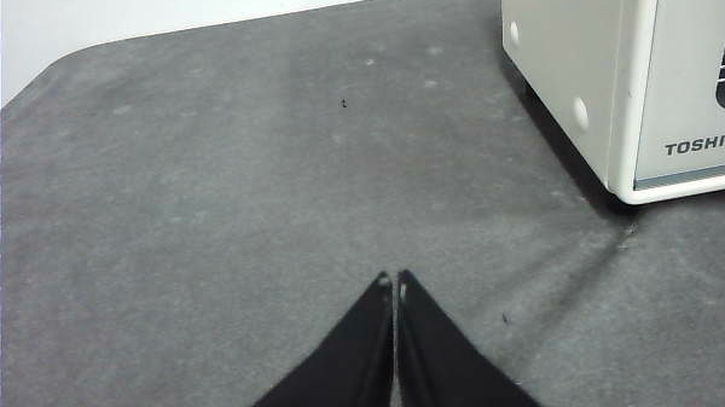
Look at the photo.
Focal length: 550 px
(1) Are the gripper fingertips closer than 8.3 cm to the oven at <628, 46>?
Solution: no
